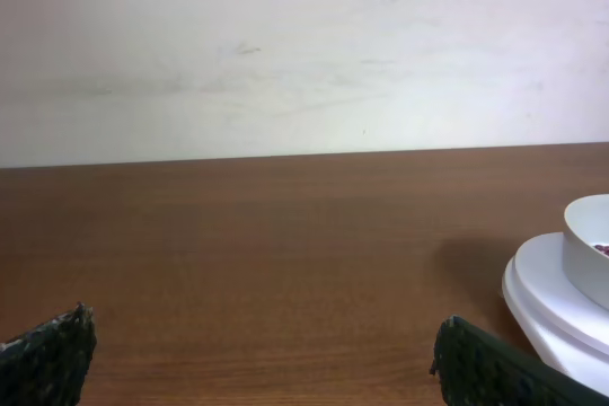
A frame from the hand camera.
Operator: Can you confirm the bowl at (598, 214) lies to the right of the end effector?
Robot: yes
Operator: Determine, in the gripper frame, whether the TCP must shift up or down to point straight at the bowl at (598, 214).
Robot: down
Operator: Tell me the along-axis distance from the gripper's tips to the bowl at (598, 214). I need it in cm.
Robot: 19.6 centimetres
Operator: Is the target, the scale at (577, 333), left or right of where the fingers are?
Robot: right
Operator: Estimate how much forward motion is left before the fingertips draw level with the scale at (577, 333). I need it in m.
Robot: 0.112 metres
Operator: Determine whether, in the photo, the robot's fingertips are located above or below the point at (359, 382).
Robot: above
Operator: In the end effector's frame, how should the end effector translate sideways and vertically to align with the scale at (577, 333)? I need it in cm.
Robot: right: 20.9 centimetres and down: 11.5 centimetres
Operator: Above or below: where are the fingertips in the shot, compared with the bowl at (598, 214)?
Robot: below
